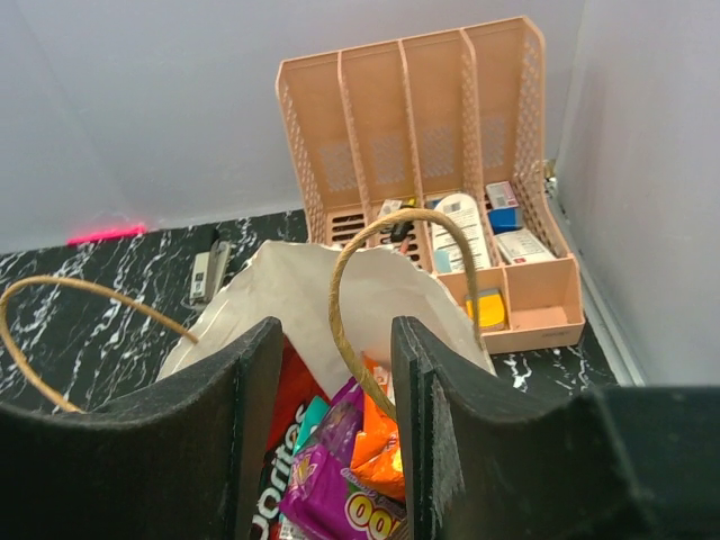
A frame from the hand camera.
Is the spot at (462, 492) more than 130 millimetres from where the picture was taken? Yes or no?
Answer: No.
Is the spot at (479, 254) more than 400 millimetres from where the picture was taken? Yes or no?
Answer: Yes.
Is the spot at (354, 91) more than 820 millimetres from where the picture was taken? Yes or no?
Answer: No.
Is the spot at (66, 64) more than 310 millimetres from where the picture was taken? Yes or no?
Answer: Yes.
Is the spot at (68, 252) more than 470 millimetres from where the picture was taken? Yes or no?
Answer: Yes.
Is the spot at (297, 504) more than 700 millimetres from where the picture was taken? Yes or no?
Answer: No.
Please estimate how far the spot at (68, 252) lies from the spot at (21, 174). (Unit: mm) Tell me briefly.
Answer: It comes to 156 millimetres.
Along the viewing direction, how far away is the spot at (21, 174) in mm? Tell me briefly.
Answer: The camera is 787 millimetres from the spot at (21, 174).
